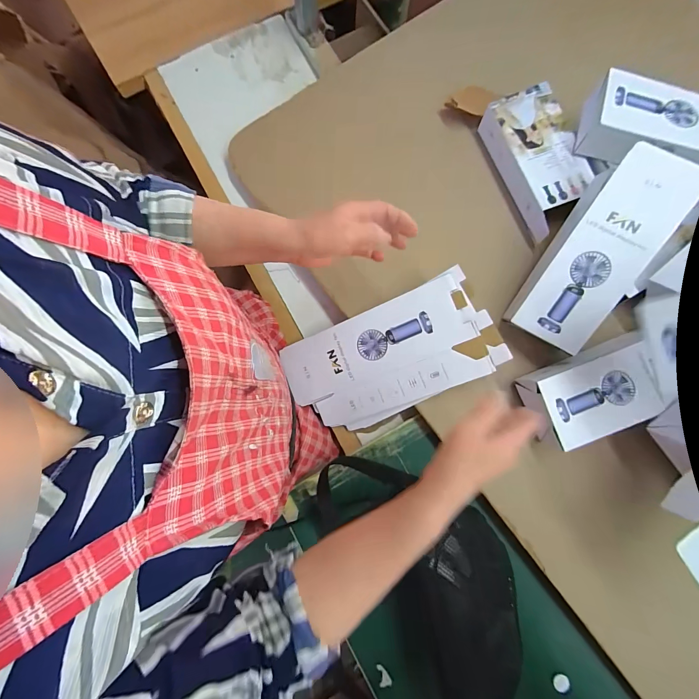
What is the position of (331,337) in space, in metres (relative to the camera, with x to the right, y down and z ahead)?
(-0.027, -0.019, 0.503)

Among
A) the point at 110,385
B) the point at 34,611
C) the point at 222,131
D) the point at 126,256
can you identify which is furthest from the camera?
the point at 222,131

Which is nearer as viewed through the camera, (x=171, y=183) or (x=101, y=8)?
(x=171, y=183)

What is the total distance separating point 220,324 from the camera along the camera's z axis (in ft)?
0.900

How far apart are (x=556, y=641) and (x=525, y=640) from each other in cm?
4.2

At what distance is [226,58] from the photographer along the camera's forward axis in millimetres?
611

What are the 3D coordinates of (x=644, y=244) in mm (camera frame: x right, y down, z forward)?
(366, -130, 407)

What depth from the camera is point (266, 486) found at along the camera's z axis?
0.972 feet

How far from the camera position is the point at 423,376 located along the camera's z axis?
46.6cm

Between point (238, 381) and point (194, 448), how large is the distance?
0.069 meters

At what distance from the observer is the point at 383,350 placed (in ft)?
1.580

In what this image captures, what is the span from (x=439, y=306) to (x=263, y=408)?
27.1 centimetres

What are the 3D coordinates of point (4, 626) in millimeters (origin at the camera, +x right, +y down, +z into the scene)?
(-141, 113, 134)

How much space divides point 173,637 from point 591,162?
0.729m

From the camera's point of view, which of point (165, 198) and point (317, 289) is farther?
point (317, 289)

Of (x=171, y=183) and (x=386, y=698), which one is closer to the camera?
(x=171, y=183)

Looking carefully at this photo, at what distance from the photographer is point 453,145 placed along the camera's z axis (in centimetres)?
57.3

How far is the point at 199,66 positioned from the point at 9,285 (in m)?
0.667

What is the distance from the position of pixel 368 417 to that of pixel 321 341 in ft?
0.447

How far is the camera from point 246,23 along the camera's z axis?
25.05 inches

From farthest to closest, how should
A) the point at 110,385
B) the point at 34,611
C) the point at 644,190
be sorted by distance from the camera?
the point at 644,190, the point at 110,385, the point at 34,611

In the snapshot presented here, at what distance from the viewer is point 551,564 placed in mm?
471

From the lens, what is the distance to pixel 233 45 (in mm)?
609
